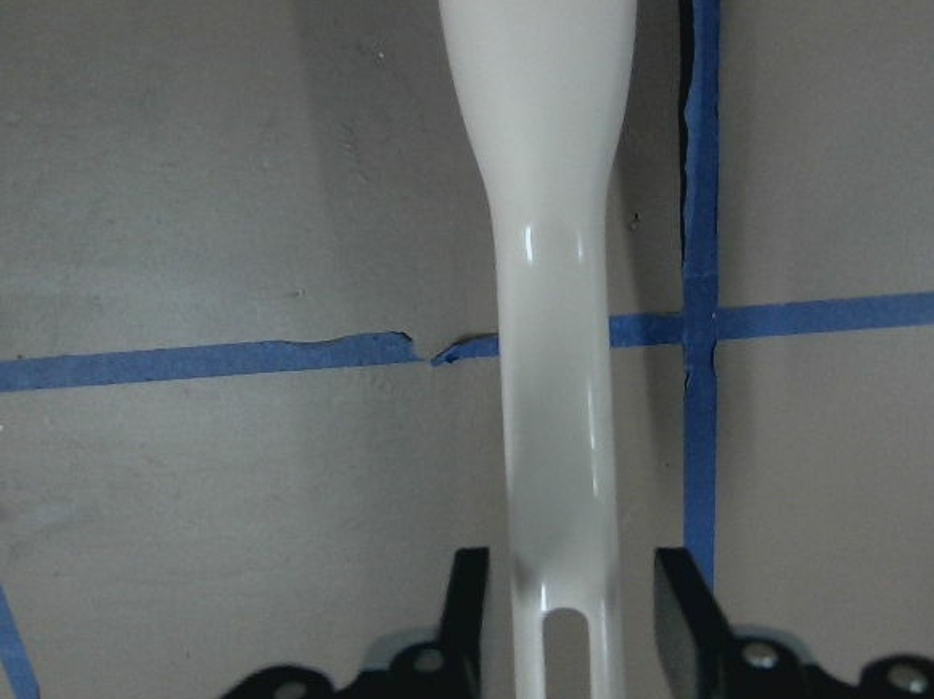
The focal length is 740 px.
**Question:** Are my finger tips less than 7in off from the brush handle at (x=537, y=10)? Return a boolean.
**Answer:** True

